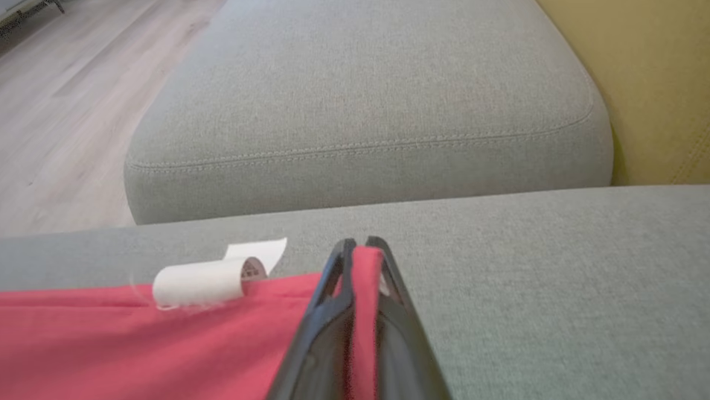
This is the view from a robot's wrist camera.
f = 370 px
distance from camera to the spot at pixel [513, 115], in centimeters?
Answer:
approximately 35.1 cm
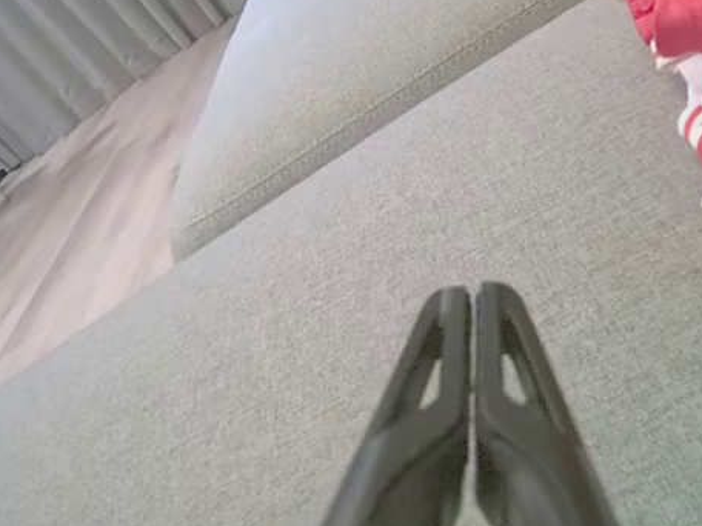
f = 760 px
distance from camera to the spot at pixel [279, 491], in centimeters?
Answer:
approximately 23.4 cm
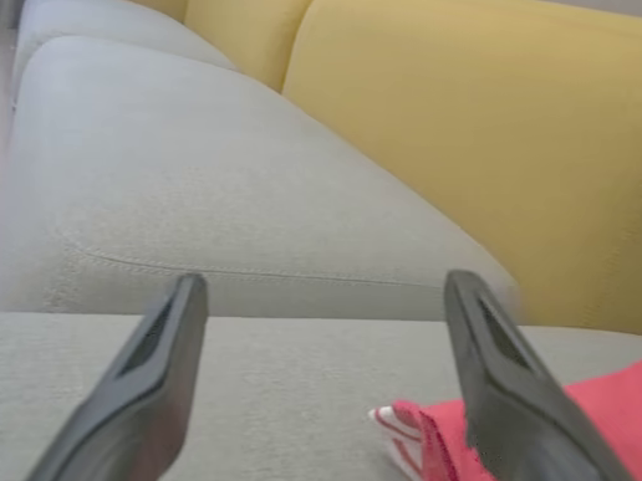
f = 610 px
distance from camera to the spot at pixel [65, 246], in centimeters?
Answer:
approximately 50.7 cm
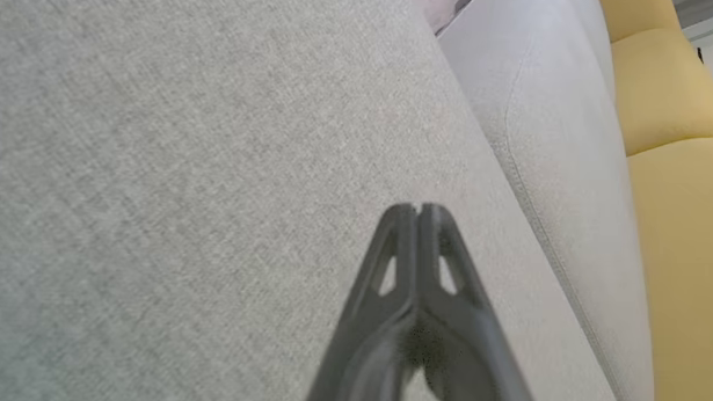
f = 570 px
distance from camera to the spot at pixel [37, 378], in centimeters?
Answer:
approximately 11.5 cm
